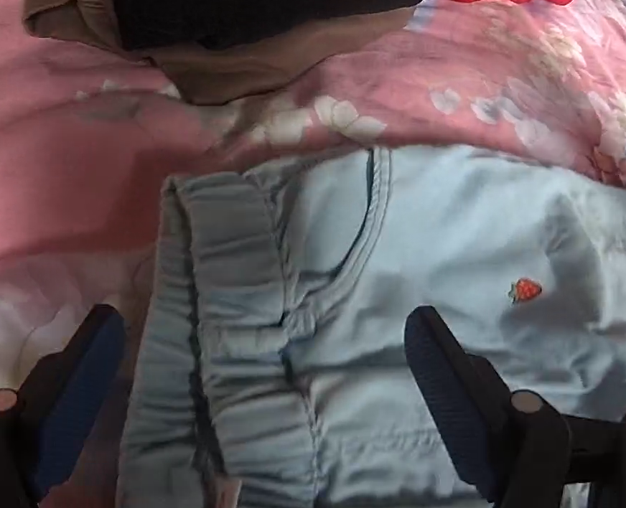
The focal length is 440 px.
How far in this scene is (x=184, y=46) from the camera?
7.16 inches

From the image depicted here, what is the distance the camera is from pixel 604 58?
35.2 centimetres

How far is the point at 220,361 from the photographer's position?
133 mm

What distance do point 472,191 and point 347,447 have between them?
11.6 cm

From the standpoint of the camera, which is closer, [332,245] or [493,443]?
[493,443]

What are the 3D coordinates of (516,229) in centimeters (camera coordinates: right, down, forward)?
(9.4, -0.9, 18.8)

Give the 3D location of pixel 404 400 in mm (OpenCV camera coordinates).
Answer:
(33, 52, 149)

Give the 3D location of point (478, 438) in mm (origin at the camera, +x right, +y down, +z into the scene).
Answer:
(31, 35, 73)

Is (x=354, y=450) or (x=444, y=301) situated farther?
(x=444, y=301)

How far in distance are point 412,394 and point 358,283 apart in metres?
0.046

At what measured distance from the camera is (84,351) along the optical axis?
0.277 feet

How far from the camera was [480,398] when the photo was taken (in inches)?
3.06

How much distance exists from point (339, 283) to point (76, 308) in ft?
0.301

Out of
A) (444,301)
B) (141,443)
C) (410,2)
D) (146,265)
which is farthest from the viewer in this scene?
(410,2)

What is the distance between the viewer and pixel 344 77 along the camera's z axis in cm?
21.9

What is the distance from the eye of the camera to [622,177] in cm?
26.9

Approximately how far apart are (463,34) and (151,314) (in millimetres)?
286

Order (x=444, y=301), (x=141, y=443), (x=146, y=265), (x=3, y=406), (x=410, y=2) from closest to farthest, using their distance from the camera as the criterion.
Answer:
(x=3, y=406) → (x=141, y=443) → (x=146, y=265) → (x=444, y=301) → (x=410, y=2)

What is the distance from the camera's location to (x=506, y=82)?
26.5cm

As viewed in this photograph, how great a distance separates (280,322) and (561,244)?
145 millimetres

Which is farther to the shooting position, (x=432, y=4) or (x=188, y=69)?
(x=432, y=4)

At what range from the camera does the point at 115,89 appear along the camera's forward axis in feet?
0.584

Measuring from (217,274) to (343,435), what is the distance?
67 millimetres
